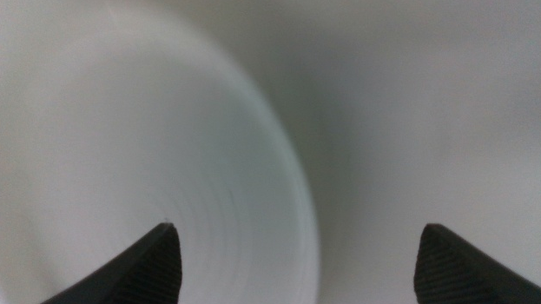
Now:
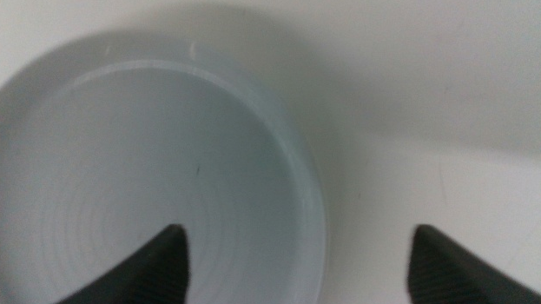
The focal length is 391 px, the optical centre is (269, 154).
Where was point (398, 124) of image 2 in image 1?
[375, 47]
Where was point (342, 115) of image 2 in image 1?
[309, 49]
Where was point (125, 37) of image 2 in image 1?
[59, 9]
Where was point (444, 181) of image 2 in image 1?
[439, 106]
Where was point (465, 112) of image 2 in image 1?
[458, 13]
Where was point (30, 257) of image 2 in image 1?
[41, 253]
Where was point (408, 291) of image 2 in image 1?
on the gripper
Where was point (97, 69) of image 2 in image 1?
[43, 53]
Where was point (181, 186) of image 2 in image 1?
[156, 163]
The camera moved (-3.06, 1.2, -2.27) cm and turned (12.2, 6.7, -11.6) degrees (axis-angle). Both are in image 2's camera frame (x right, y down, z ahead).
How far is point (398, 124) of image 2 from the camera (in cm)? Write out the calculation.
In image 1: (375, 47)
Lens distortion: small
With the camera's turn undone = (375, 47) rotated by (-12.2, -6.7, 11.6) degrees = (335, 151)
Disparity in x = 335 - 398 = -63 px
Pixels from centre = 335 - 269 = 66 px
Depth = (focal length · move right - pixels from centre · move ahead) / disparity = (391 · (-3.06) - 66 · (-2.27)) / (-63) = (-1196.46 - (-149.82)) / (-63) = -1046.64 / (-63) = 16.6 cm
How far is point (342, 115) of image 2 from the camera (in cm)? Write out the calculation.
In image 1: (309, 49)
Lens distortion: small
With the camera's turn undone = (309, 49) rotated by (-12.2, -6.7, 11.6) degrees = (274, 140)
Disparity in x = 274 - 342 = -68 px
Pixels from centre = 274 - 269 = 5 px
Depth = (focal length · move right - pixels from centre · move ahead) / disparity = (391 · (-3.06) - 5 · (-2.27)) / (-68) = (-1196.46 - (-11.35)) / (-68) = -1185.11 / (-68) = 17.4 cm
